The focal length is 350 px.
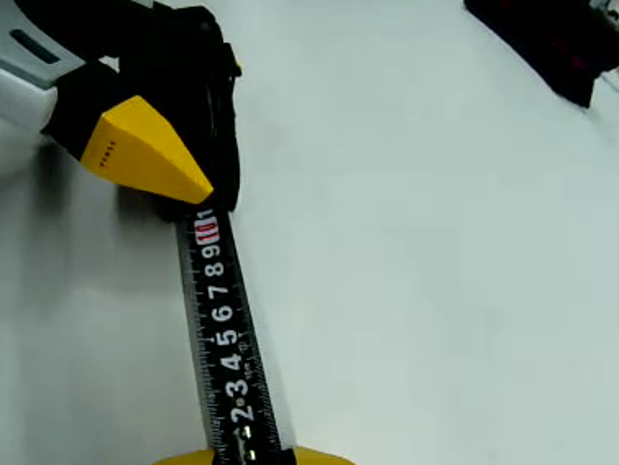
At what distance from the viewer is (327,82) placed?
23.3cm

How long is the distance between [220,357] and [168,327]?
0.133 feet

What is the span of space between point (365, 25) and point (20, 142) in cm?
31.6

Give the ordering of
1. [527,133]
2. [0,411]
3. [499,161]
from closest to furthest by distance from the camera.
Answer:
1. [0,411]
2. [499,161]
3. [527,133]

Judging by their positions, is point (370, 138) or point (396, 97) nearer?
point (370, 138)

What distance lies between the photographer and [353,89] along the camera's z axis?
233 millimetres

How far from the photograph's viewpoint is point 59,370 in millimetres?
118

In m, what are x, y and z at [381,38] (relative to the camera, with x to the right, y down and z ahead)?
(0.073, -0.180, 0.284)

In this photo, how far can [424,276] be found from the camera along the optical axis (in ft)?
0.54

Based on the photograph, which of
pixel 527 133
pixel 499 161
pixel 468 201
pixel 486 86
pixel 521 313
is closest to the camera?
pixel 521 313

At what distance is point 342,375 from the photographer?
0.449 feet

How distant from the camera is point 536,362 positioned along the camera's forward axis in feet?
0.49

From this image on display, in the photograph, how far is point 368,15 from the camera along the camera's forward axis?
0.31m

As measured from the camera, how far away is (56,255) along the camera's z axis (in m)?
0.15

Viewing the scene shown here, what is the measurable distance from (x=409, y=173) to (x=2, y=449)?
265 millimetres

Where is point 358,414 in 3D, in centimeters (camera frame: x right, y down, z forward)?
(2.3, 7.4, 12.9)

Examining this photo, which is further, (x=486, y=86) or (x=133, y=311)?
(x=486, y=86)

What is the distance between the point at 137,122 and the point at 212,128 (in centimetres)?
3.7

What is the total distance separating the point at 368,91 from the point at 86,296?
22.0cm

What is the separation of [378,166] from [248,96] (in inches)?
3.80

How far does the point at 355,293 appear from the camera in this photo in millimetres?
156

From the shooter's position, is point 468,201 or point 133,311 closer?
point 133,311

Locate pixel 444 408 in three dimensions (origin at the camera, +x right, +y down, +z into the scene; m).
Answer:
(0.064, 0.075, 0.134)
